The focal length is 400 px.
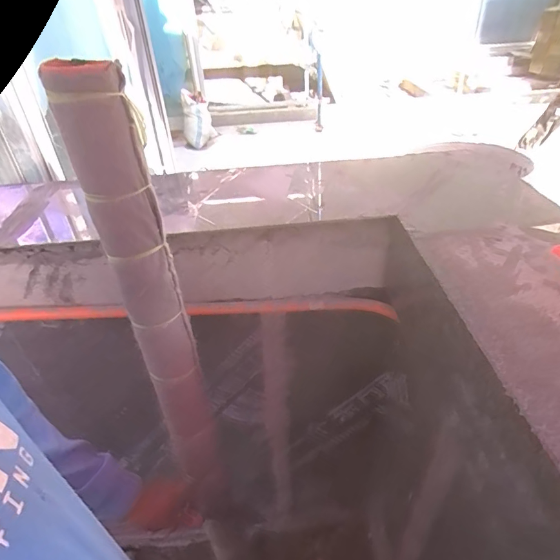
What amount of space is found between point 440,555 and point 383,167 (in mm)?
663

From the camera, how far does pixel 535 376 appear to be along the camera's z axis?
1.105ft

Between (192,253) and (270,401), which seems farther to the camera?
(270,401)

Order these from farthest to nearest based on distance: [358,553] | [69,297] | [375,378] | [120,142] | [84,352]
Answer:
[358,553]
[375,378]
[84,352]
[69,297]
[120,142]

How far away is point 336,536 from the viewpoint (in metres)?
1.20

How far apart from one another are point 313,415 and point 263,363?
0.733 ft

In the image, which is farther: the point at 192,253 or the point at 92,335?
the point at 92,335

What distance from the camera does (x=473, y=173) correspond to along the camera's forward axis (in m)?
0.65

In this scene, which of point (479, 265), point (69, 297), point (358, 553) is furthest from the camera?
point (358, 553)

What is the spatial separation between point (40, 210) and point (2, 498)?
592mm

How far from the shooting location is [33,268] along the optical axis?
0.64m

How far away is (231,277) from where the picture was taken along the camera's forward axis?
27.26 inches

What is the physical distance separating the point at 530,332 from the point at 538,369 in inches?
1.75

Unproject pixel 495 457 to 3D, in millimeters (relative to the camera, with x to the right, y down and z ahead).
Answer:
(195, 160, 362)

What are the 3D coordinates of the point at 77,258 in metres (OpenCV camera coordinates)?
(-0.323, -0.034, 0.638)

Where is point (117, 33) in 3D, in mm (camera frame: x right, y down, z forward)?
(-870, -1315, 2137)

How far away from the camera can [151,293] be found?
446mm

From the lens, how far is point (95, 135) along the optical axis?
0.35m

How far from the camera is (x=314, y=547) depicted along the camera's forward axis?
1204 mm

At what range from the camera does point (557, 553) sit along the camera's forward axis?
283mm

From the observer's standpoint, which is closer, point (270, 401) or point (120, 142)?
point (120, 142)

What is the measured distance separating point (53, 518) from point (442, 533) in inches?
25.18

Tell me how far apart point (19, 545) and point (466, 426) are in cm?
38.5
